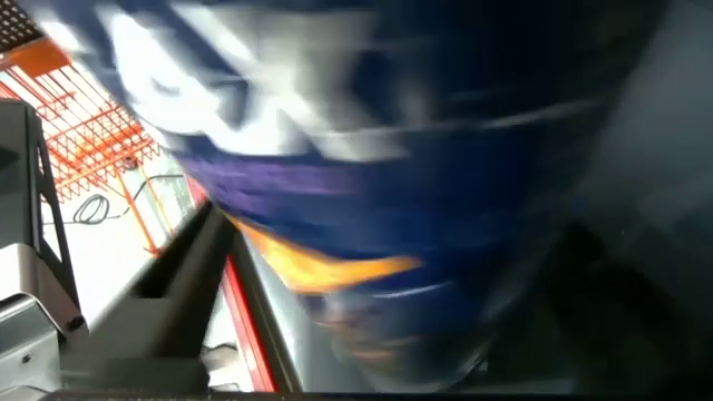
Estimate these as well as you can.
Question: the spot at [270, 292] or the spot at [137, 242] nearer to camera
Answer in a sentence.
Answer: The spot at [270, 292] is nearer the lens.

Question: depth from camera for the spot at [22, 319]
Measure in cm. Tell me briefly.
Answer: 29.4 cm from the camera.

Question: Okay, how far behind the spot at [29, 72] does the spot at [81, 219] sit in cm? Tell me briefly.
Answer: Estimated 65.0 cm.

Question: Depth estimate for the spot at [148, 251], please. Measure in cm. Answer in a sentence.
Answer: The camera is 114.1 cm from the spot at [148, 251].

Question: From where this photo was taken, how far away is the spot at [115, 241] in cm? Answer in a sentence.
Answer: It's roughly 117.1 cm from the lens.

